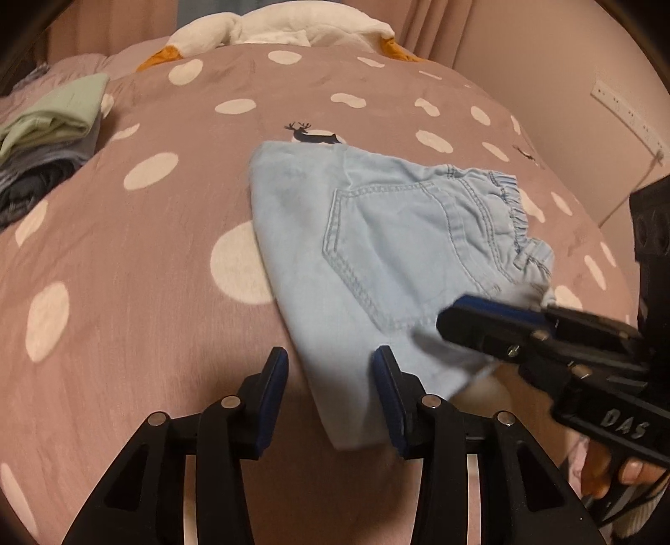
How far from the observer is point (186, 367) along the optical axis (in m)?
0.117

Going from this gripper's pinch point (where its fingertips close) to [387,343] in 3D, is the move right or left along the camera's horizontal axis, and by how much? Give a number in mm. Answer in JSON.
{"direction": "right", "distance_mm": 27}

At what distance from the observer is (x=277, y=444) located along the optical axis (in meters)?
0.106

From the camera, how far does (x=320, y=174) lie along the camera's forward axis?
0.153 metres

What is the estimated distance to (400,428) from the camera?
0.069m

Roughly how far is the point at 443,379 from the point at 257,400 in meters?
0.097

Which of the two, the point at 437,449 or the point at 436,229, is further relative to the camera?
the point at 436,229

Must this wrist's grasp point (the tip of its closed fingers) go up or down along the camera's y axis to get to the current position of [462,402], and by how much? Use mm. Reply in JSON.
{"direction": "down", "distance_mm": 35}

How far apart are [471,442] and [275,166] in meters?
0.179

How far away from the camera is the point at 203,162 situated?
0.701 feet

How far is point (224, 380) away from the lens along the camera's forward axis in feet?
0.388

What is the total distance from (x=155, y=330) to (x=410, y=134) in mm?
393

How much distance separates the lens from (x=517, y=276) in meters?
0.158

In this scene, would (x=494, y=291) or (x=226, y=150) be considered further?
(x=226, y=150)

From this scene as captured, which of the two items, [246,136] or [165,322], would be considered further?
[246,136]

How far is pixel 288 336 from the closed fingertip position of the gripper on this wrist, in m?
0.027

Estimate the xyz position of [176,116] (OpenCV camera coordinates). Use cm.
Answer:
(-23.3, -25.3, 26.7)

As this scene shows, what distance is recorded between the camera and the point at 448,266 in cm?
15.5

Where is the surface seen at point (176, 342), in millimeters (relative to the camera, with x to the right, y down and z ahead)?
(-88, 31, 123)

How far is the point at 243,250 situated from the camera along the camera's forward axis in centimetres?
16.4

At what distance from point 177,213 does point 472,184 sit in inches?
9.48

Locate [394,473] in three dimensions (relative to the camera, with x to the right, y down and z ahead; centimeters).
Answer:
(3.1, 9.5, 10.5)

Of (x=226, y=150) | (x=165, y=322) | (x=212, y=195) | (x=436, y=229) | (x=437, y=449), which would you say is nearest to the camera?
(x=437, y=449)

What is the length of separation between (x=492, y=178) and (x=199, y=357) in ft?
0.852

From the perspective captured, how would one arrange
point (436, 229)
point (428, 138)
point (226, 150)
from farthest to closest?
point (428, 138), point (226, 150), point (436, 229)

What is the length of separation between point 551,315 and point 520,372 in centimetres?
6.1

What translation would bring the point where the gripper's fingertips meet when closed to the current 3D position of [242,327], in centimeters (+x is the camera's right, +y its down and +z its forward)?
(-5.0, -1.3, 0.5)
